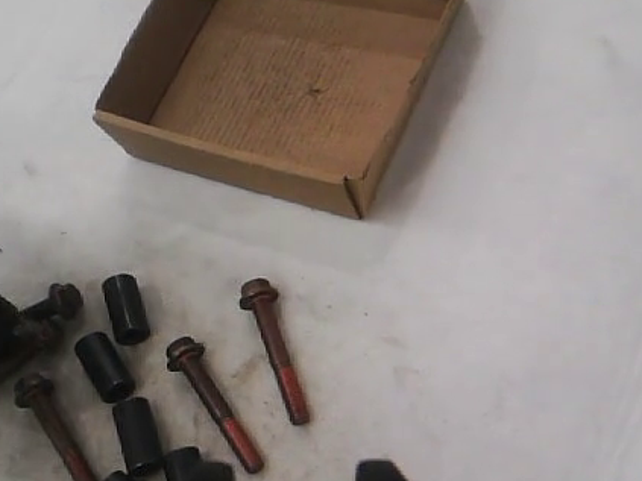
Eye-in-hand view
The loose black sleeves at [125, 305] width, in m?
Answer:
approximately 0.018 m
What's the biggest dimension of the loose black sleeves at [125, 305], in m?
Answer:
approximately 0.036 m
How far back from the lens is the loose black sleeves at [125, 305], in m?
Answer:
approximately 0.380 m
